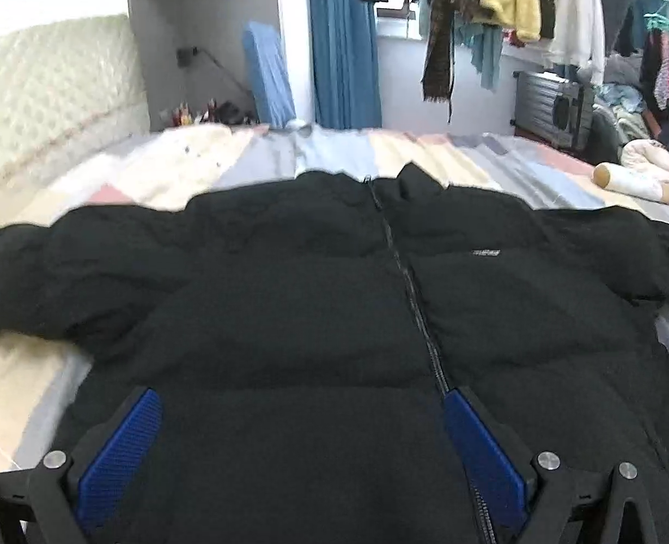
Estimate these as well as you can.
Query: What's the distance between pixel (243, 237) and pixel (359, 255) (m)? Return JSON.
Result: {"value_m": 0.122}
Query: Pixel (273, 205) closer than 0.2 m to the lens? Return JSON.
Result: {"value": false}
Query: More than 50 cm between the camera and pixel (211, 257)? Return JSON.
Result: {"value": false}
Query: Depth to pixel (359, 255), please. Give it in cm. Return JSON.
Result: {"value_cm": 34.2}
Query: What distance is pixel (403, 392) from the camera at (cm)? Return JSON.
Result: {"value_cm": 20.5}
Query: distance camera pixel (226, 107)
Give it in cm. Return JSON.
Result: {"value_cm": 113.7}
